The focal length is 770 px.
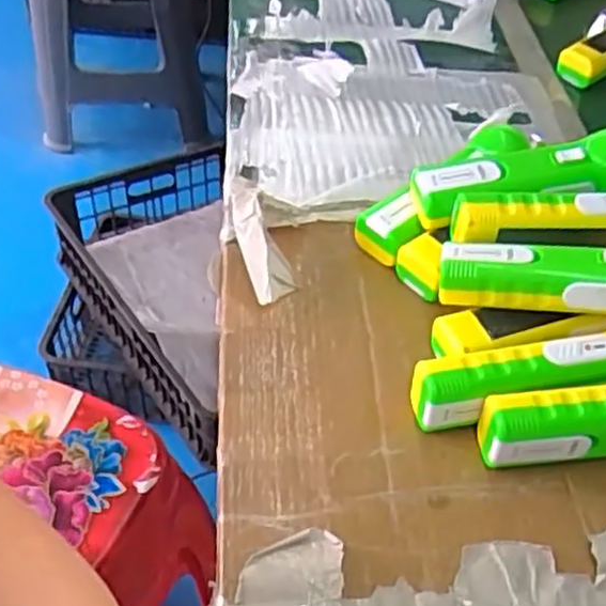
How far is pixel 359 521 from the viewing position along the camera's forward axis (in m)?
0.400

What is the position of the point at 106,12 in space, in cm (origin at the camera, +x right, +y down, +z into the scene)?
(-42.7, -63.4, 181.2)

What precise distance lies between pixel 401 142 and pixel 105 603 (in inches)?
17.72

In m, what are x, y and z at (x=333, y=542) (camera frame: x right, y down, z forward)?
(0.016, 0.124, 0.388)

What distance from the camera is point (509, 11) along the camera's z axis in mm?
782

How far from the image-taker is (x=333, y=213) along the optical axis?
0.570 m

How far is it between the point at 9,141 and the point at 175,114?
363 millimetres

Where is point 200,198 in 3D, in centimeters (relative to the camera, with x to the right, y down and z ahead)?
(-18.3, -18.6, 144.1)

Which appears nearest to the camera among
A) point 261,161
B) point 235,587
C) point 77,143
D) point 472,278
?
point 235,587

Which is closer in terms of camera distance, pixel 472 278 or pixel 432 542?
pixel 432 542

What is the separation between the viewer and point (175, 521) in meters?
0.746

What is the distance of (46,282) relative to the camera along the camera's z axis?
1826 millimetres

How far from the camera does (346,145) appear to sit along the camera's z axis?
0.630 m

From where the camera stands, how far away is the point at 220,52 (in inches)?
72.70

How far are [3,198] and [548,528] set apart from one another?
1.669 meters

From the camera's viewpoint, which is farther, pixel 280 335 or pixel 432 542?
pixel 280 335

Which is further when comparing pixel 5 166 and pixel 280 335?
pixel 5 166

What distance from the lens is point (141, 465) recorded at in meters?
0.689

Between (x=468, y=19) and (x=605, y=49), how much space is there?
127 millimetres

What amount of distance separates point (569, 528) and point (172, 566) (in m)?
0.461

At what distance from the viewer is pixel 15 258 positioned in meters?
1.847

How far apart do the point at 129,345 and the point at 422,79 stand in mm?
685

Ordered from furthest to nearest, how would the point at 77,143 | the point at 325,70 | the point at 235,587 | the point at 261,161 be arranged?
the point at 77,143
the point at 325,70
the point at 261,161
the point at 235,587
